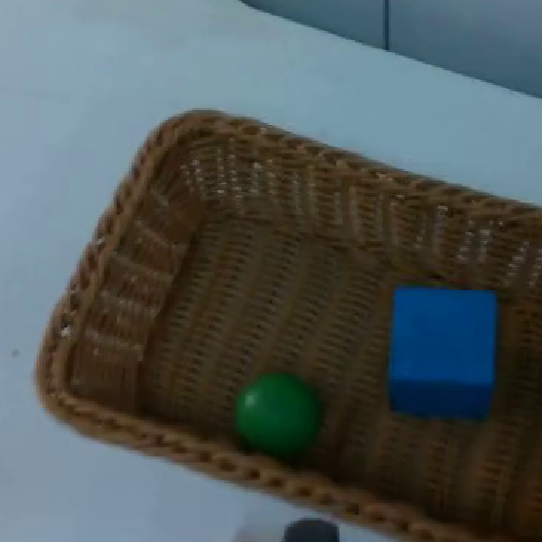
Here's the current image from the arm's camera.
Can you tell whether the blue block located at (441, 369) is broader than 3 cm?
Yes
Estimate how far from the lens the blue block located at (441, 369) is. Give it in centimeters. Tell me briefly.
Close to 42.4 cm.
